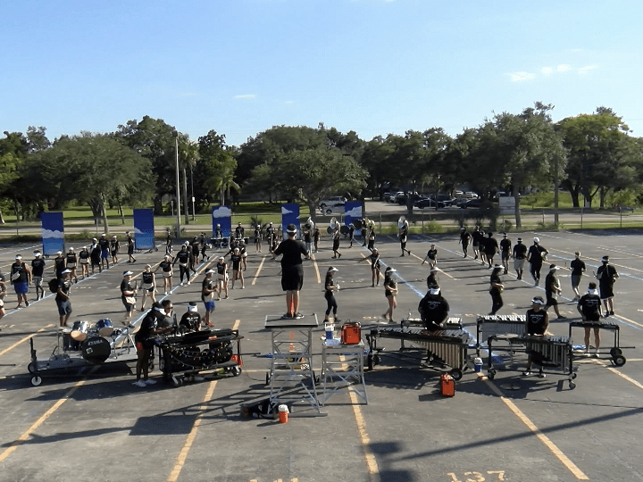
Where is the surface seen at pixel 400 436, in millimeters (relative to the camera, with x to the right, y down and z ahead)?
(1139, 2827, 9839)

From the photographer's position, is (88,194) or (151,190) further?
(151,190)

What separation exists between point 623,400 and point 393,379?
3953 mm

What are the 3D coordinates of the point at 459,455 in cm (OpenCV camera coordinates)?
(184, 286, 911)

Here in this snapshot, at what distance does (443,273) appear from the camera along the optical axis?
27877mm

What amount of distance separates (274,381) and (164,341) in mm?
2257

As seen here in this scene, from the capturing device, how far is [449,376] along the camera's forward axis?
489 inches

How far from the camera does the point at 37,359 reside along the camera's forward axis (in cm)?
1428

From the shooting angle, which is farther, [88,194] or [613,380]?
[88,194]

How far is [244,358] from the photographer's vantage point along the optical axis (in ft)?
47.6

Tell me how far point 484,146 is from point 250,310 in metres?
34.2

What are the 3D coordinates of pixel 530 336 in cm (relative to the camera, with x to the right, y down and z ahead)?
(397, 181, 1306)

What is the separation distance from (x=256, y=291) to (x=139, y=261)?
12917 mm

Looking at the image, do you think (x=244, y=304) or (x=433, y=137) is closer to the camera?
(x=244, y=304)

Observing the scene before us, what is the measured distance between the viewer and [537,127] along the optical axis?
49087 millimetres

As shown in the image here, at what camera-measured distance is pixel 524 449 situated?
933cm

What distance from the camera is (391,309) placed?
18.2 metres

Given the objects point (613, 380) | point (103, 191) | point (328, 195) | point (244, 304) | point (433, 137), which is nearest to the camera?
point (613, 380)

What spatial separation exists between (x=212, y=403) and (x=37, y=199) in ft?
231

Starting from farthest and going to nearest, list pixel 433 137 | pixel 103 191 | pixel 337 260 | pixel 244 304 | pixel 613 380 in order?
pixel 433 137
pixel 103 191
pixel 337 260
pixel 244 304
pixel 613 380

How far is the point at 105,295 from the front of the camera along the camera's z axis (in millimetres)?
23860

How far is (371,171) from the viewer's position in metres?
78.9

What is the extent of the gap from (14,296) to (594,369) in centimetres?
1941
